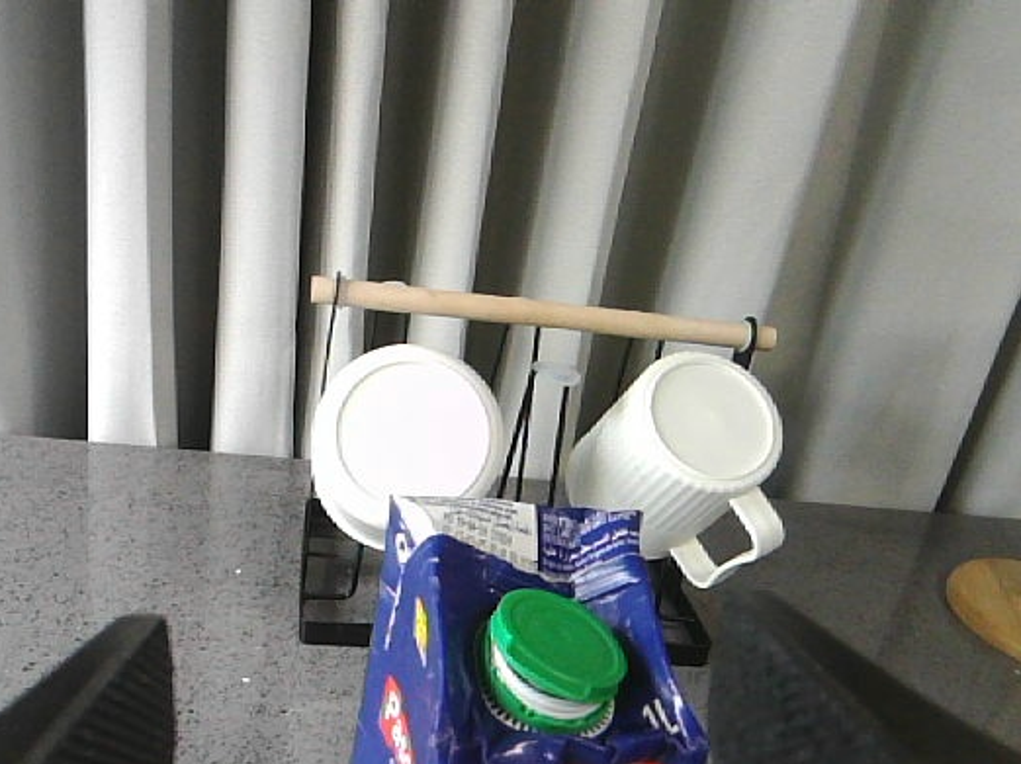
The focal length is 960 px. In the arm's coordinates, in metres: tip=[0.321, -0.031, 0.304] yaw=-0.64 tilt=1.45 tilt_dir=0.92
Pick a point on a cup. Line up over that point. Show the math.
Cup: at (683, 450)
Going straight down, the gripper lands: below the picture
Gap right in the picture ≈ 0.127 m
Gap up in the picture ≈ 0.305 m
Picture right, in the arm's axes = (cos(yaw), sin(yaw)) = (cos(-0.64), sin(-0.64)) = (0.802, -0.597)
Picture up, in the arm's axes = (-sin(yaw), cos(yaw)) = (0.597, 0.802)
Move = gap right × picture right + gap up × picture up = 0.127 × (0.802, -0.597) + 0.305 × (0.597, 0.802) = (0.284, 0.169) m
Goal = tip + move = (0.321, -0.031) + (0.284, 0.169) = (0.605, 0.138) m
Distance to move = √(0.284² + 0.169²) = 0.330 m
Lined up already (within 0.02 m)? 0.330 ≥ 0.02, so no
